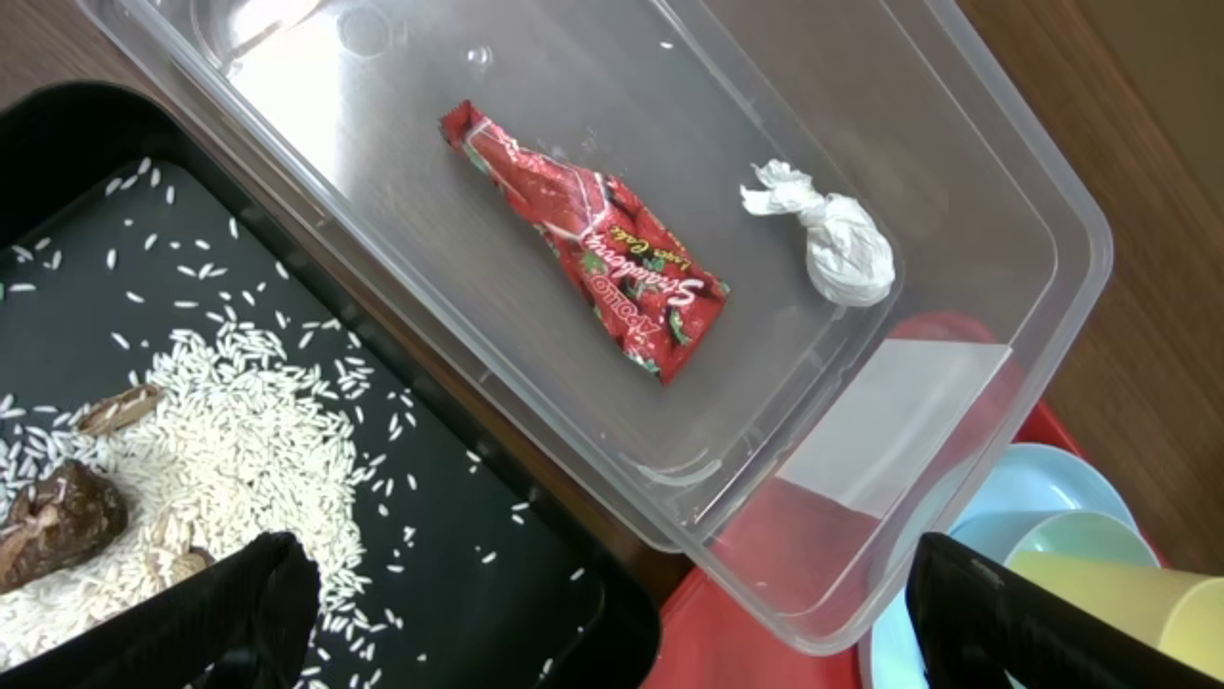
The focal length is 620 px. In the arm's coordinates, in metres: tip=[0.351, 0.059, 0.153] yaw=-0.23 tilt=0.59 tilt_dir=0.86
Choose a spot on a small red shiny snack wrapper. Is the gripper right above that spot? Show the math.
Small red shiny snack wrapper: pixel (653, 293)
Going straight down, the gripper lands at: (491, 454)
Gap right in the picture ≈ 0.065 m
Gap up in the picture ≈ 0.066 m
Picture right, in the arm's axes = (cos(yaw), sin(yaw)) = (cos(-0.23), sin(-0.23)) = (0.974, -0.228)
Picture up, in the arm's axes = (-sin(yaw), cos(yaw)) = (0.228, 0.974)
Move = gap right * picture right + gap up * picture up = 0.065 * (0.974, -0.228) + 0.066 * (0.228, 0.974) = (0.078, 0.049) m
New position = tip + move = (0.351, 0.059) + (0.078, 0.049) = (0.429, 0.108) m
Distance to move = sqrt(0.078^2 + 0.049^2) = 0.092 m
Lined up (within 0.02 m)? 0.092 >= 0.02, so no
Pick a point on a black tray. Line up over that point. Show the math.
Black tray: pixel (500, 615)
Going straight down, the gripper lands at: (491, 454)
Gap right in the picture ≈ 0.005 m
Gap up in the picture ≈ -0.065 m
Picture right, in the arm's axes = (cos(yaw), sin(yaw)) = (cos(-0.23), sin(-0.23)) = (0.974, -0.228)
Picture up, in the arm's axes = (-sin(yaw), cos(yaw)) = (0.228, 0.974)
Move = gap right * picture right + gap up * picture up = 0.005 * (0.974, -0.228) + (-0.065) * (0.228, 0.974) = (-0.010, -0.064) m
New position = tip + move = (0.351, 0.059) + (-0.010, -0.064) = (0.341, -0.005) m
Distance to move = sqrt((-0.010)^2 + (-0.064)^2) = 0.065 m
Lined up before moving (within 0.02 m)? 0.065 >= 0.02, so no
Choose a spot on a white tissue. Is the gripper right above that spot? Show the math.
White tissue: pixel (852, 274)
Going straight down, the gripper lands at: (491, 454)
Gap right in the picture ≈ 0.151 m
Gap up in the picture ≈ 0.076 m
Picture right, in the arm's axes = (cos(yaw), sin(yaw)) = (cos(-0.23), sin(-0.23)) = (0.974, -0.228)
Picture up, in the arm's axes = (-sin(yaw), cos(yaw)) = (0.228, 0.974)
Move = gap right * picture right + gap up * picture up = 0.151 * (0.974, -0.228) + 0.076 * (0.228, 0.974) = (0.164, 0.040) m
New position = tip + move = (0.351, 0.059) + (0.164, 0.040) = (0.515, 0.099) m
Distance to move = sqrt(0.164^2 + 0.040^2) = 0.169 m
Lined up (within 0.02 m)? 0.169 >= 0.02, so no
